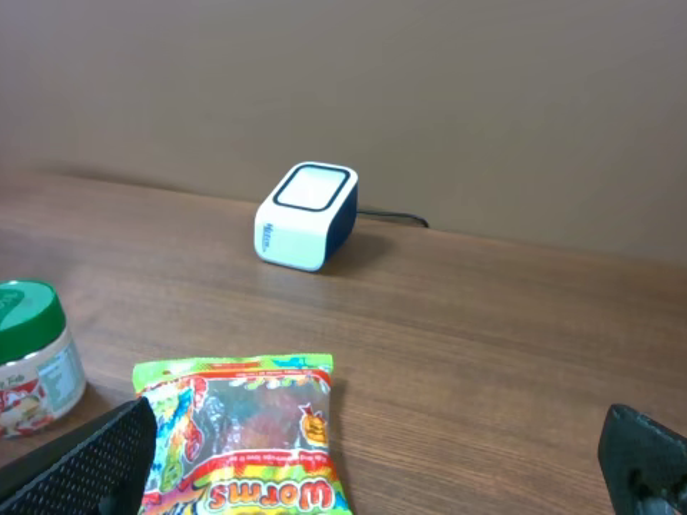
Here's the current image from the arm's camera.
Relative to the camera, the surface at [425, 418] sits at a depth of 0.328 m.
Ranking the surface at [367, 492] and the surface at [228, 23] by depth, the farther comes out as the surface at [228, 23].
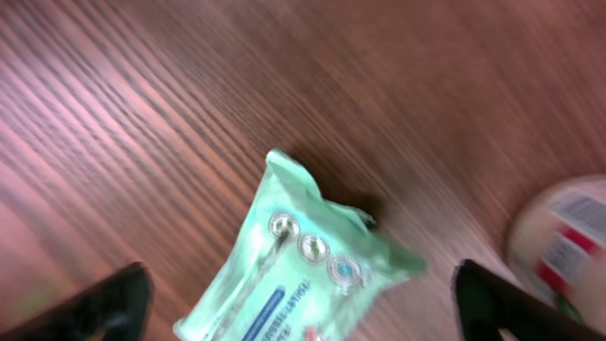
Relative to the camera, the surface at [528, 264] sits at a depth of 0.146 m.
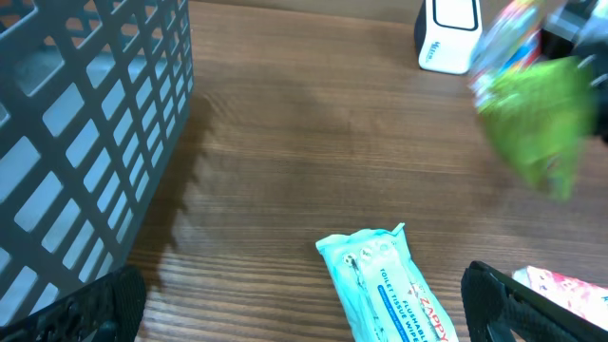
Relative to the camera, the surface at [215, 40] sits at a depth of 0.495 m.
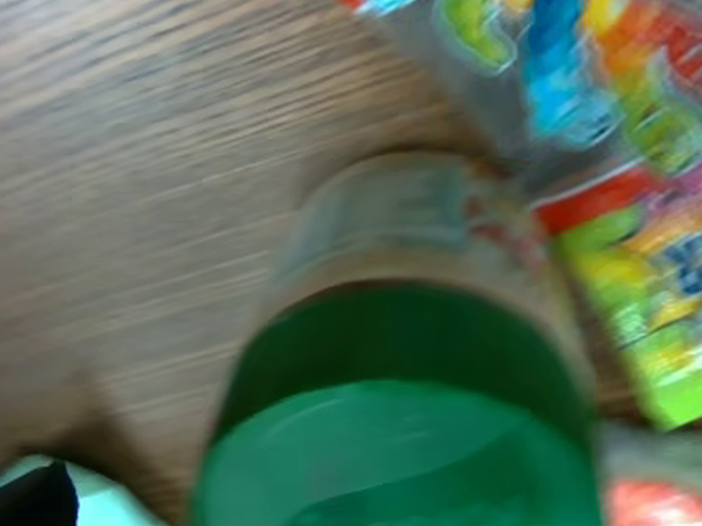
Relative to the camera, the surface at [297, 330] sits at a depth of 0.110 m.
